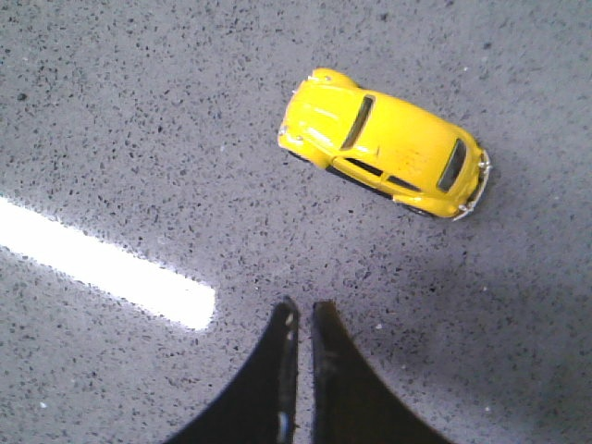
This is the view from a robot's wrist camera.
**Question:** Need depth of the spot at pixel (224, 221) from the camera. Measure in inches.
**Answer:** Depth: 9.7 in.

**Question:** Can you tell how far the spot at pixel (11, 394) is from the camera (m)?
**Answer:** The spot at pixel (11, 394) sits about 0.240 m away.

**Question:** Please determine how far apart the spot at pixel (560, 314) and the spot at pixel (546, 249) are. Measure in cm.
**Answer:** 3.6 cm

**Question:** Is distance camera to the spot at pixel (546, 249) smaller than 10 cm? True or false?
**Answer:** false

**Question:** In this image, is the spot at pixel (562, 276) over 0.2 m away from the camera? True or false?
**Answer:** true

